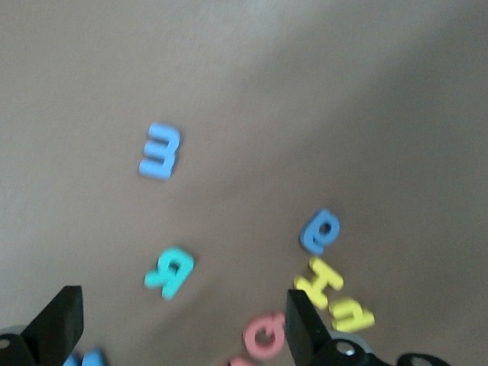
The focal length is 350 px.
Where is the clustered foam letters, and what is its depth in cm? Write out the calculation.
Location: (258, 336)
Edges: (260, 317), (272, 357)
Span in pixels = √((272 - 260)² + (357 - 317)²) = 42 px
Real span ≈ 3.5 cm
Depth = focal length · real span / span in pixels = 350 · 3.5 / 42 = 29.2 cm
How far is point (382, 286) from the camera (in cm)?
29.7
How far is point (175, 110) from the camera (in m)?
0.267
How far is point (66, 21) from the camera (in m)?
0.253
